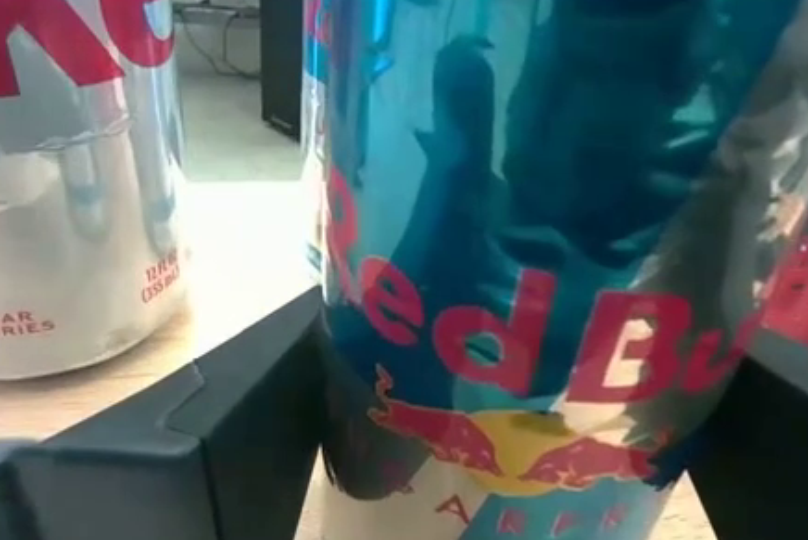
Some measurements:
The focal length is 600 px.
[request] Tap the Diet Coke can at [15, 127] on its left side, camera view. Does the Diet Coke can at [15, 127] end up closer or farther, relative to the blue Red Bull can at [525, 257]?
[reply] closer
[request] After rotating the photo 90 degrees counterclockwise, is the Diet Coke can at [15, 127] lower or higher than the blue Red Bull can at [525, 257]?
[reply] lower
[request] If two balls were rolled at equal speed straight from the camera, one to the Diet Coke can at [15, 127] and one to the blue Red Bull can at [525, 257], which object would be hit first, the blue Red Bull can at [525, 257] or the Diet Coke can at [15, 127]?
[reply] the blue Red Bull can
